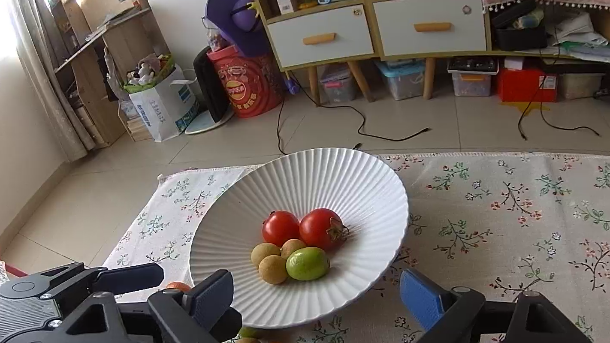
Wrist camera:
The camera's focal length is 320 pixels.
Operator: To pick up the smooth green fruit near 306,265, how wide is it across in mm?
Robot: 35
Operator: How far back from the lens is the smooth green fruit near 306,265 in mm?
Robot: 245
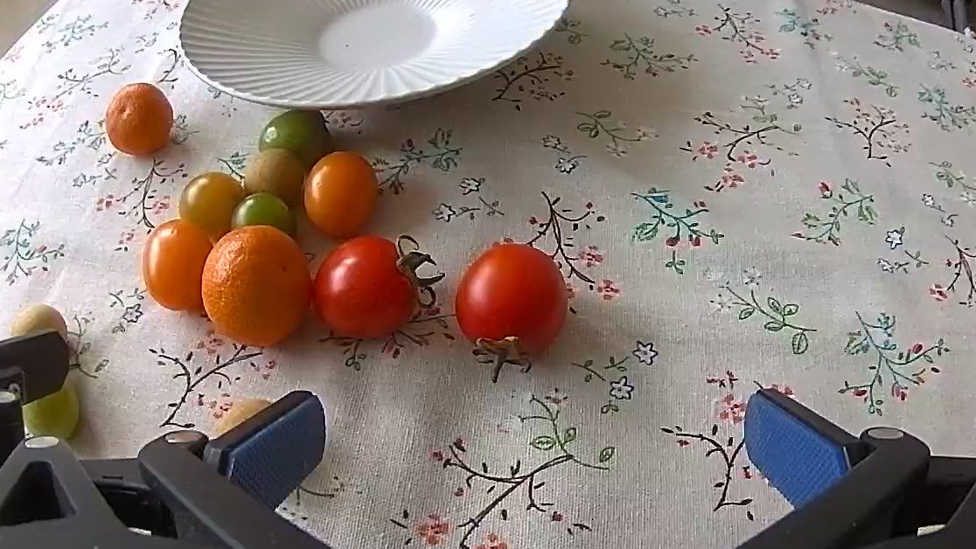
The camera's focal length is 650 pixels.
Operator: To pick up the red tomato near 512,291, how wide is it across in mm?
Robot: 37
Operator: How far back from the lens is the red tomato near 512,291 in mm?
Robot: 213
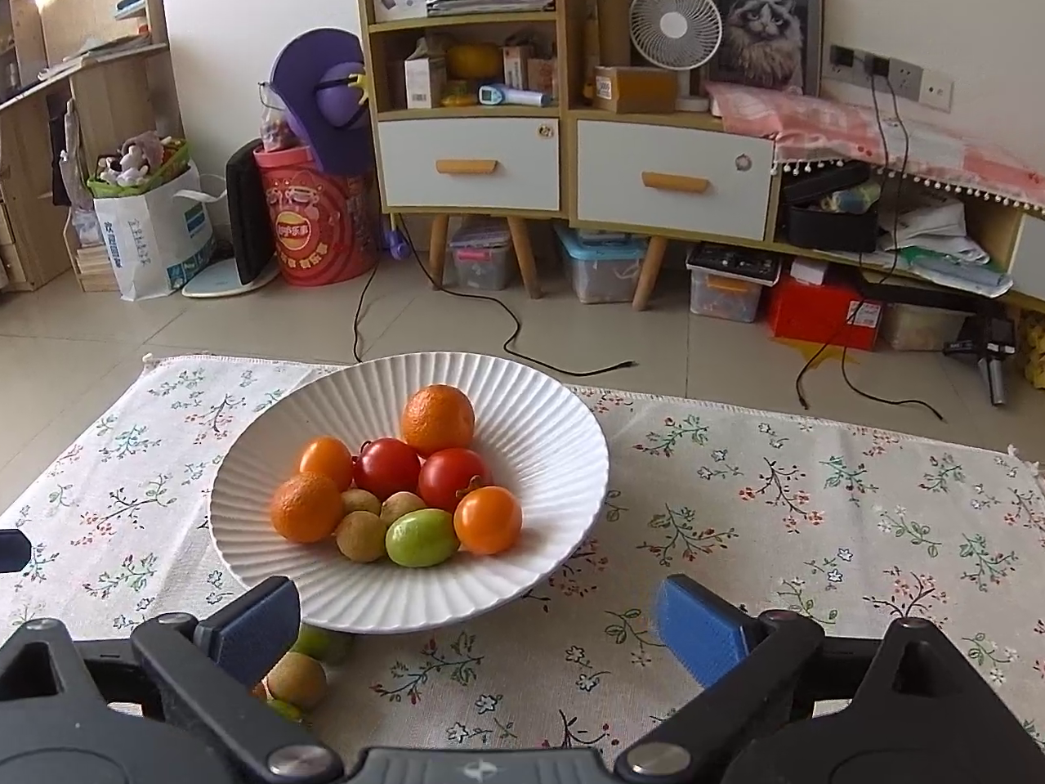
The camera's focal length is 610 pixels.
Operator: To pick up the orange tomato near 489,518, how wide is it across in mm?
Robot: 30
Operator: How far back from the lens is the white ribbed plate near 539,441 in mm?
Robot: 331
